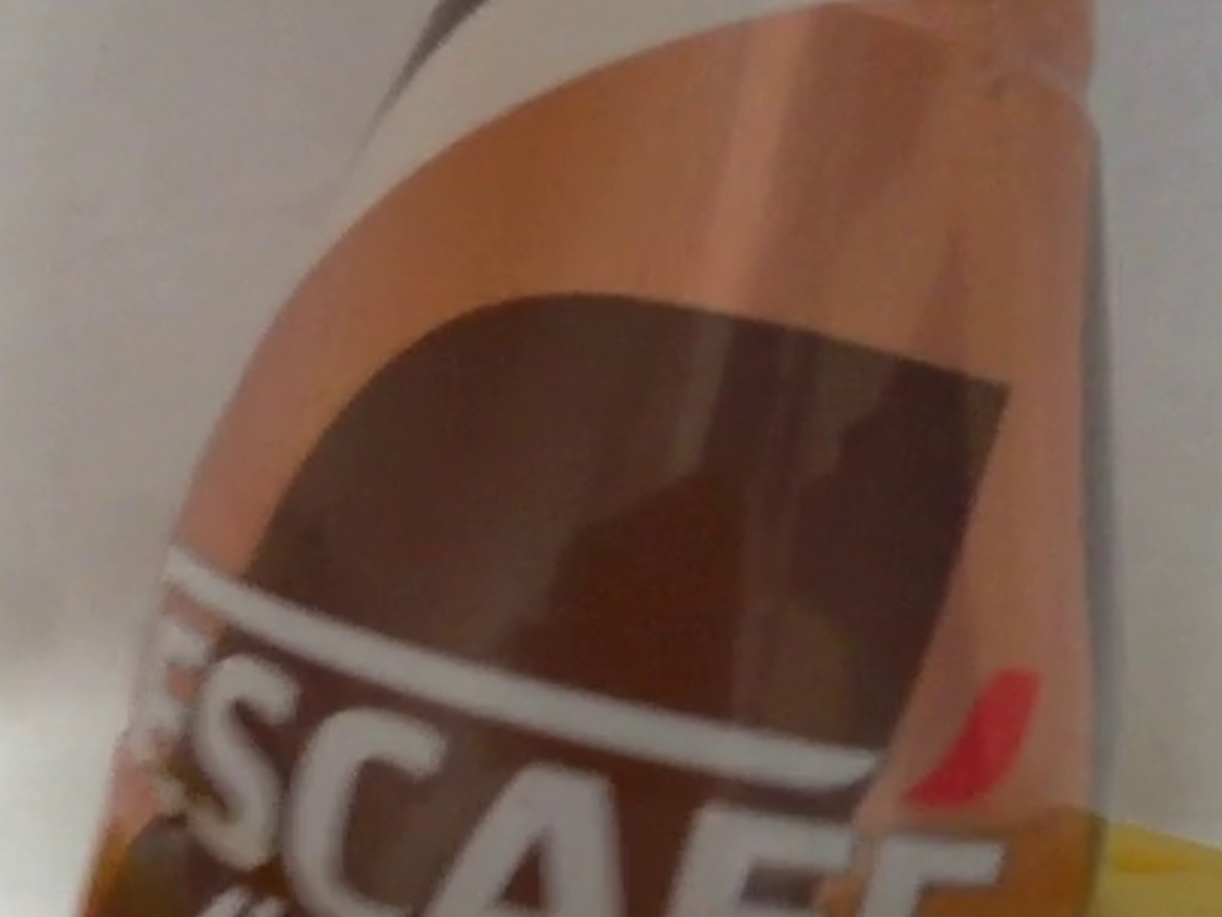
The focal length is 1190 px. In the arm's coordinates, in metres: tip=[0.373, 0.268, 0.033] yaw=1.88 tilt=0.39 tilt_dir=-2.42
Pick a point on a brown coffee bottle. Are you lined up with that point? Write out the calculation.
Brown coffee bottle: pixel (685, 603)
Spot straight below the gripper: (452, 845)
Offset right in the picture ≈ 0.016 m
Offset up in the picture ≈ 0.028 m
Picture right, in the arm's axes = (cos(yaw), sin(yaw)) = (cos(1.88), sin(1.88)) = (-0.304, 0.953)
Picture up, in the arm's axes = (-sin(yaw), cos(yaw)) = (-0.953, -0.304)
Move = offset right × picture right + offset up × picture up = 0.016 × (-0.304, 0.953) + 0.028 × (-0.953, -0.304) = (-0.032, 0.007) m
New position = tip + move = (0.373, 0.268) + (-0.032, 0.007) = (0.341, 0.275) m
Length of the move = √((-0.032)² + 0.007²) = 0.033 m
Lined up (within 0.02 m)? 0.033 ≥ 0.02, so no
